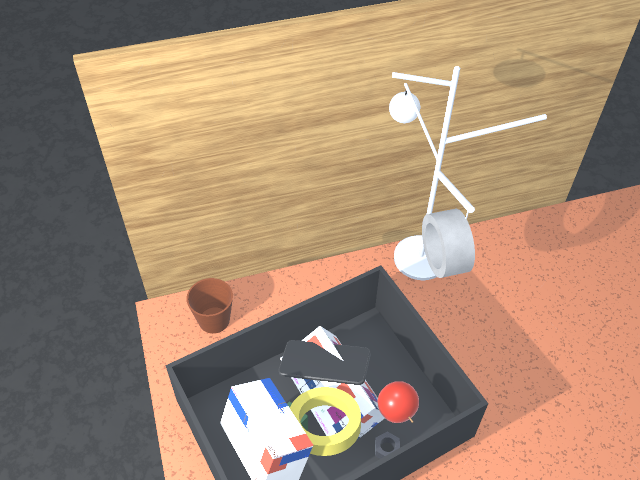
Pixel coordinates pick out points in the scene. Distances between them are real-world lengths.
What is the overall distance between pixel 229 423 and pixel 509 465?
453mm

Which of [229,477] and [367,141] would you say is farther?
[367,141]

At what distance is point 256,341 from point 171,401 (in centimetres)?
17.9

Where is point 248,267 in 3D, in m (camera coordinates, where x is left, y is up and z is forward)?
(0.192, -0.074, 1.945)

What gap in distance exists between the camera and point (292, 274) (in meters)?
1.389

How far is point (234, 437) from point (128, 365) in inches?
48.74

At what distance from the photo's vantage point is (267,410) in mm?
1042

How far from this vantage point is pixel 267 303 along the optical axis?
1347mm

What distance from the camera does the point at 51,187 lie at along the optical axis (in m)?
2.675

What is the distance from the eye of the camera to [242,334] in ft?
3.827

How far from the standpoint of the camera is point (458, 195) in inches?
44.97

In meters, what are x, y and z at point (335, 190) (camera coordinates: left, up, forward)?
(-0.039, 0.124, 1.809)

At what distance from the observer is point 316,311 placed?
1.237m

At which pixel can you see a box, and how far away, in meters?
(265,432), 1.008 meters

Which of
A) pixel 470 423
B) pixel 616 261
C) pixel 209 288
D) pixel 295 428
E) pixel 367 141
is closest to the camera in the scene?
pixel 295 428

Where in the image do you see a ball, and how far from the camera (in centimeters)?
(403, 108), 129.6 centimeters

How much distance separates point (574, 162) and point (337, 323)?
1047 mm

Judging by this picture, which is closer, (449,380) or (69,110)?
(449,380)

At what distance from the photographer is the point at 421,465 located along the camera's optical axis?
3.753 ft
